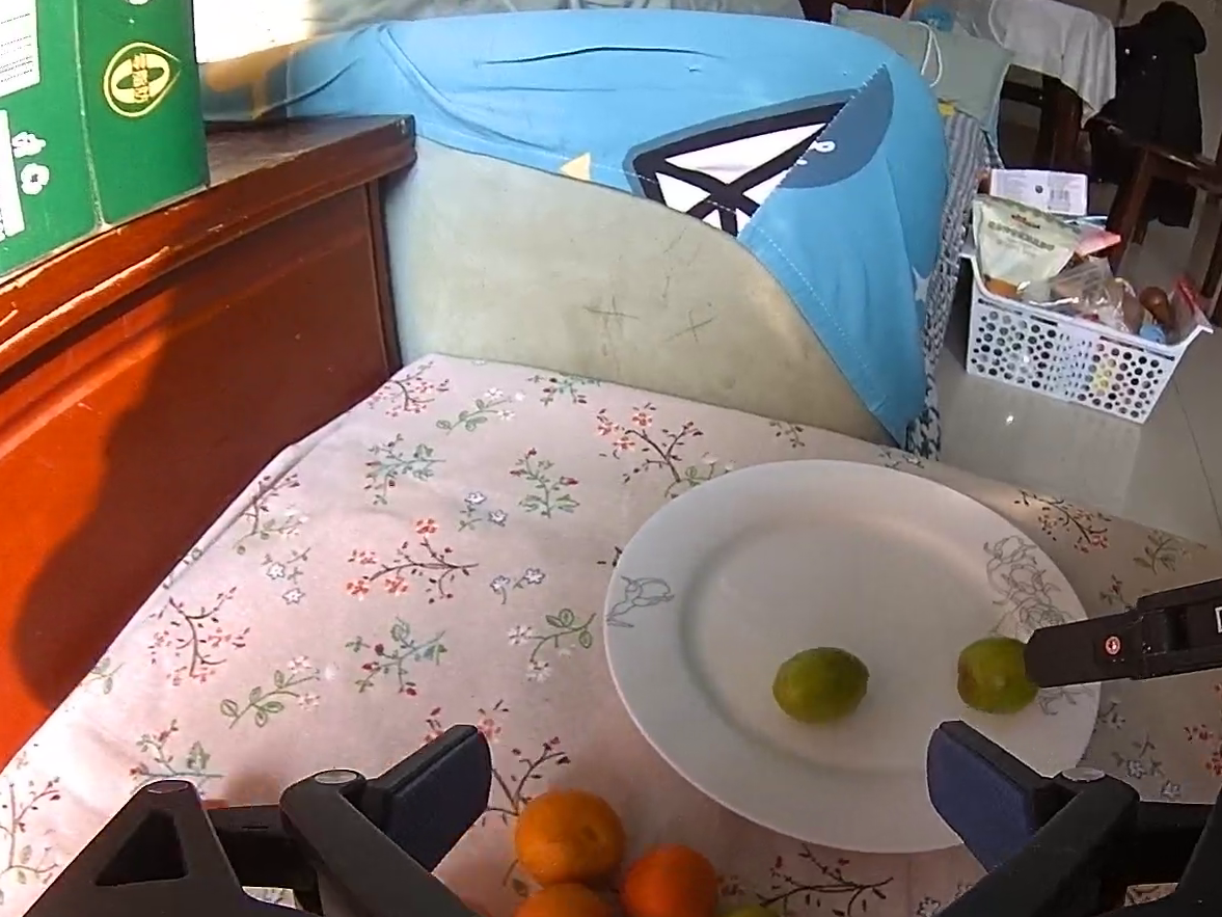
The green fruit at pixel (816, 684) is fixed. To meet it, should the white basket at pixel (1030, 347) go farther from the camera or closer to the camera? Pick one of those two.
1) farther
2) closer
2) closer
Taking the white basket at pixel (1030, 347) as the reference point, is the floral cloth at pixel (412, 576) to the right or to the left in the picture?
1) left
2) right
1) left
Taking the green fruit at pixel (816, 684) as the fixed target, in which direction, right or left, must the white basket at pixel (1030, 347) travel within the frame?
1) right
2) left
2) left
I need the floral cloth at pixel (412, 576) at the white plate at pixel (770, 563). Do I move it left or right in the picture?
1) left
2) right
2) right
